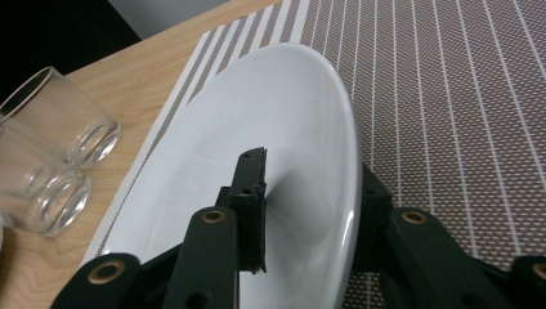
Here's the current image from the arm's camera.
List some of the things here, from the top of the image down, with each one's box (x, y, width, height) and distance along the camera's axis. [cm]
1. striped woven placemat: [85, 0, 461, 269]; 14.6 cm
2. clear drinking glass: [0, 67, 121, 102]; 24.6 cm
3. clear drinking glass: [0, 121, 90, 115]; 22.9 cm

